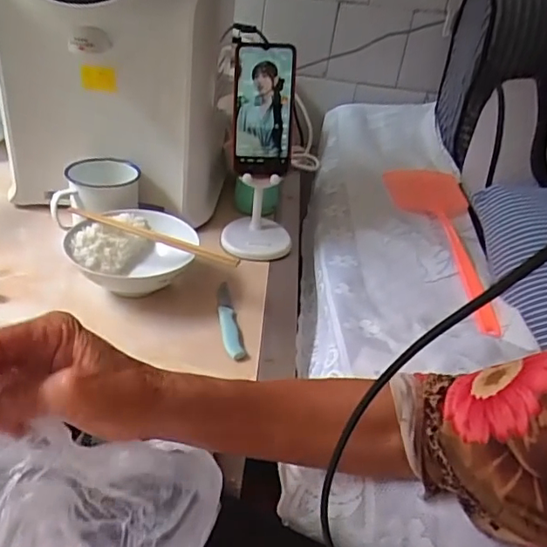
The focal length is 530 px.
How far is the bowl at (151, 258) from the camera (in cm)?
64.1
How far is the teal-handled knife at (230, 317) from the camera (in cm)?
61.6
